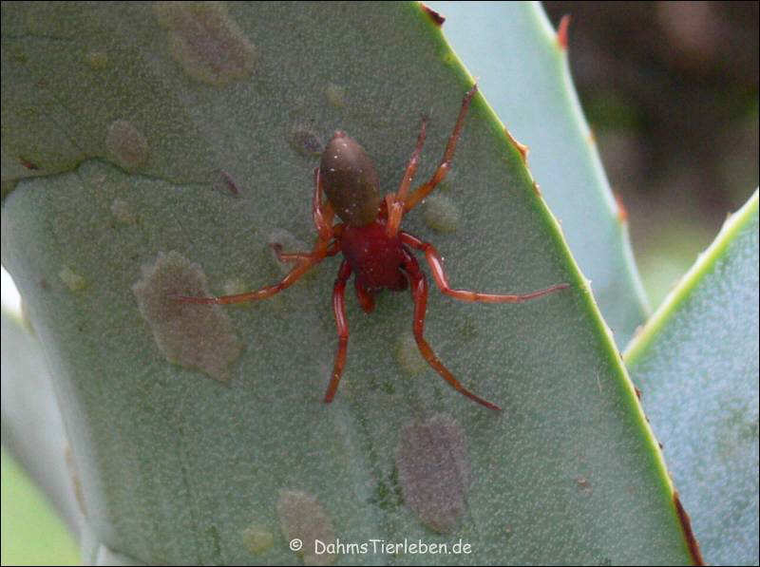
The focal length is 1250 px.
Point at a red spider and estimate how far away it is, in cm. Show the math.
Position in the image: (375, 245)
Edges: (338, 131), (461, 393)
Span in the image = √((461 − 338)² + (393 − 131)²) = 289 px
True span ≈ 2.1 cm
Depth = focal length × true span / span in the image = 1250 × 2.1 / 289 = 9.1 cm
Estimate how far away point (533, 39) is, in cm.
10.4
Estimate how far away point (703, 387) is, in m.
0.092
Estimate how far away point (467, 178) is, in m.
0.080
